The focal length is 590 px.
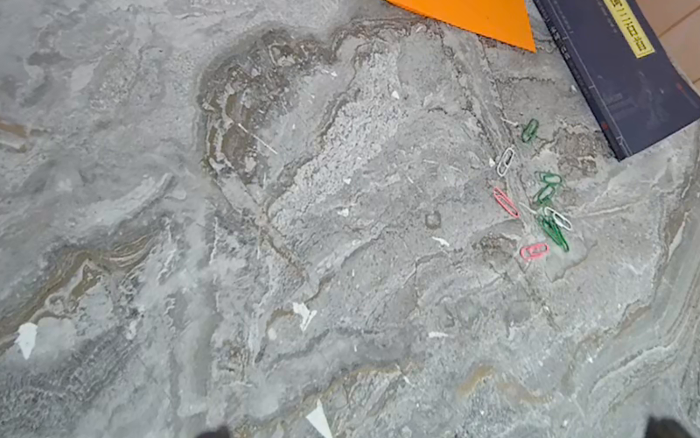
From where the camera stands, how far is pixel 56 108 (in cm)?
30.0

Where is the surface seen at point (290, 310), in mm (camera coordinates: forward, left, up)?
(319, 27, -41)

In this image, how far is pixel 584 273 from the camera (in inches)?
16.53

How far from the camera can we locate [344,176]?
0.357m

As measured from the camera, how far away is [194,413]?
0.288 metres

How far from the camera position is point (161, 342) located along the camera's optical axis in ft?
0.952

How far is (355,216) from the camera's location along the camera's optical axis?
13.84 inches

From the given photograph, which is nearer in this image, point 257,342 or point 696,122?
point 257,342

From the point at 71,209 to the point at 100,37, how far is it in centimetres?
8.8

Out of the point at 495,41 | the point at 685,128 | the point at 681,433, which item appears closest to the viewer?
the point at 681,433

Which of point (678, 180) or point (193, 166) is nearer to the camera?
point (193, 166)

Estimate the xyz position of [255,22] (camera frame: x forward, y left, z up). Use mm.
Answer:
(363, 57, 115)

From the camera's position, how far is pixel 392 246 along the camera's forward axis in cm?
35.7

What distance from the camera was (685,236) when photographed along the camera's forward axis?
49.3 cm

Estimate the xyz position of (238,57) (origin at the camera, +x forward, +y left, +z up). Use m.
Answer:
(0.350, 0.064, 0.090)

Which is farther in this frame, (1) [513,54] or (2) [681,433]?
(1) [513,54]

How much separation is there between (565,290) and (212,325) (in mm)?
239

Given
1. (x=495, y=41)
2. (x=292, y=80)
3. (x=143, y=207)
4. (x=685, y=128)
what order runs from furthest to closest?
(x=685, y=128), (x=495, y=41), (x=292, y=80), (x=143, y=207)

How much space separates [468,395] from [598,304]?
0.135 metres

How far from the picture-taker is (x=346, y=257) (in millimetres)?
341

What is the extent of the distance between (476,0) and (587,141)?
146 mm

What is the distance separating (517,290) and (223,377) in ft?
0.627

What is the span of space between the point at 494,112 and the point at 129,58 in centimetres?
25.0
